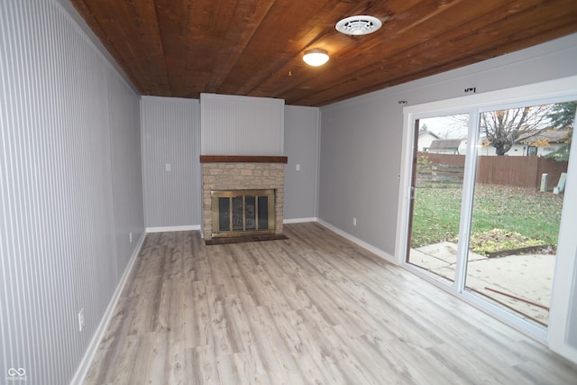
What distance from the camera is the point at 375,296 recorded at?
3.17 metres

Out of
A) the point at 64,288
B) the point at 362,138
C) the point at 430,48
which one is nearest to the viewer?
the point at 64,288

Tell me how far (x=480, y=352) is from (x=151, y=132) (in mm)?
5178

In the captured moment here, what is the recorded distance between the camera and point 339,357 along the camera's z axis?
222 centimetres

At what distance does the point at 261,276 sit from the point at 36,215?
8.15ft

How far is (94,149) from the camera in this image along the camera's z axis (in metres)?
2.40

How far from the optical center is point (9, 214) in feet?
4.09

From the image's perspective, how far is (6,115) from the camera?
1.25m

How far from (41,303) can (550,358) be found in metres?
3.23

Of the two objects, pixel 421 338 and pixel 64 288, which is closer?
pixel 64 288

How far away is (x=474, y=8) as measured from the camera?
183 centimetres

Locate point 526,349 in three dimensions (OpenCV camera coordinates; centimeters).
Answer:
(180, 118, 234)

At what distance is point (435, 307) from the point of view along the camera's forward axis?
295 cm

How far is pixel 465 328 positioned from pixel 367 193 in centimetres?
240

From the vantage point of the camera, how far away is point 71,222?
6.25ft

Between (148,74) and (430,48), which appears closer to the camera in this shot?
(430,48)

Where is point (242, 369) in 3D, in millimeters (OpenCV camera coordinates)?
(-312, 1187, 2084)

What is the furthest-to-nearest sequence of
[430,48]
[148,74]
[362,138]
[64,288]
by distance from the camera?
1. [362,138]
2. [148,74]
3. [430,48]
4. [64,288]

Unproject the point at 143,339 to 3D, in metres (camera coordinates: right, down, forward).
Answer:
(-1.11, 1.13, 2.38)

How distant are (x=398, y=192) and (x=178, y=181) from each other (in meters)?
3.64

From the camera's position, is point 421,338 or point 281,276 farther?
point 281,276

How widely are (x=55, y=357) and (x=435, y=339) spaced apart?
253cm

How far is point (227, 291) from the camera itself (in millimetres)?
3213
